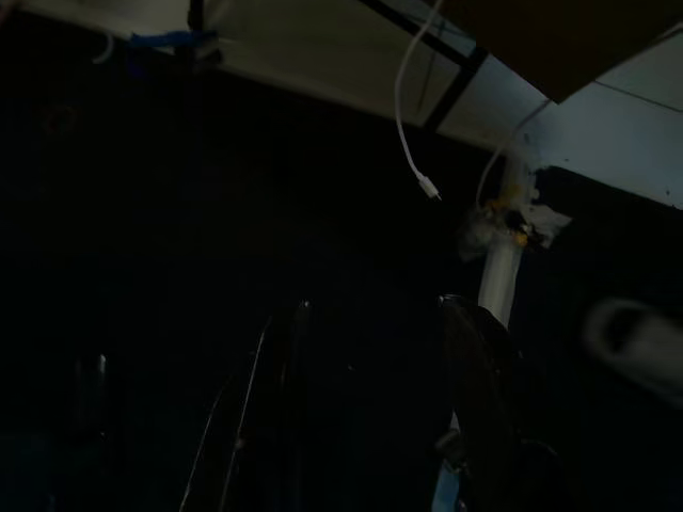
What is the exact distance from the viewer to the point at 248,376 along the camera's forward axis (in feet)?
0.257

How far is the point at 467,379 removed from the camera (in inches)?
3.45

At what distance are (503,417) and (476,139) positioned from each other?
79.8 cm

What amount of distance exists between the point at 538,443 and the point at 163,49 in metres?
0.873

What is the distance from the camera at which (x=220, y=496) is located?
6.0 cm

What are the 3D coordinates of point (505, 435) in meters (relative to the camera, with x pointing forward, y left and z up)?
(0.069, -0.027, -0.030)

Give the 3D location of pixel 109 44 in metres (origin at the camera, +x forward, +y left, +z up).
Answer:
(0.751, 0.398, 0.358)

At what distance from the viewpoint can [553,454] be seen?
6.7 cm

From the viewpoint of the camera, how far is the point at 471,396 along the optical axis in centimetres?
8.6

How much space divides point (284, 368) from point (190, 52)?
2.711ft

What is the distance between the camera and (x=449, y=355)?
3.99 inches

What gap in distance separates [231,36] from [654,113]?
0.837 metres

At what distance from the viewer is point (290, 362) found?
0.083 m

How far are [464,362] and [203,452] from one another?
5.4 centimetres

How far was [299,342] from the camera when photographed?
9.0 centimetres

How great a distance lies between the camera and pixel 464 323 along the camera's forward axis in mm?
94

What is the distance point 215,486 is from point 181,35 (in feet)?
2.824

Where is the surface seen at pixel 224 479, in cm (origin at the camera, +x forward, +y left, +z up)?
(6.2, 1.6, -3.3)
